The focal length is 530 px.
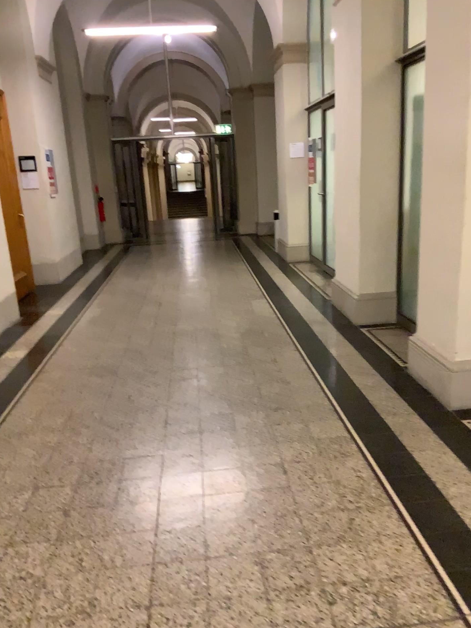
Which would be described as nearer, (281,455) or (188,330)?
(281,455)

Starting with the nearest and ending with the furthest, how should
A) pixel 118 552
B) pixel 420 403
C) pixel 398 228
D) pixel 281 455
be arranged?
1. pixel 118 552
2. pixel 281 455
3. pixel 420 403
4. pixel 398 228

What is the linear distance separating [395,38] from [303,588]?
411cm

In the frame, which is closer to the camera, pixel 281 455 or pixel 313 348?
pixel 281 455

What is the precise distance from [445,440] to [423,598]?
110cm

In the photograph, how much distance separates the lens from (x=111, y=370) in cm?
399

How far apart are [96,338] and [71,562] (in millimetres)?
2862

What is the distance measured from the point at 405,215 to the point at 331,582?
3.40 metres

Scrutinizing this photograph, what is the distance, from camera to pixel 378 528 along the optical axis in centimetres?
213

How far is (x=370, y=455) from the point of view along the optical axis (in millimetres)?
2644

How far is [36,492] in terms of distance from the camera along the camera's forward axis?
2524 millimetres

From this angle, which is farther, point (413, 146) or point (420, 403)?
point (413, 146)

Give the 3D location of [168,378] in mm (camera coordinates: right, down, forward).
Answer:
(-476, 459, 3797)

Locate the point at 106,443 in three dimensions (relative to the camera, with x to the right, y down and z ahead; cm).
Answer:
(-71, 71, 294)

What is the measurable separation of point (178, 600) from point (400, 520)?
937 mm

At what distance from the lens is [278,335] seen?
456cm

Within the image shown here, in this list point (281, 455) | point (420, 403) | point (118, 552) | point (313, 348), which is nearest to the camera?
point (118, 552)

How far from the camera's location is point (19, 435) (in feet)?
10.1

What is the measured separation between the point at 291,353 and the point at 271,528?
2070mm

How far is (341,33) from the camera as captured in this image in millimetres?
4668

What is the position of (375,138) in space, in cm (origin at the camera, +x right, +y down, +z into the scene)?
(117, -146, 442)

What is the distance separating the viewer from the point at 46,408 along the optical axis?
135 inches

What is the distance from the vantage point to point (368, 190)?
14.9ft
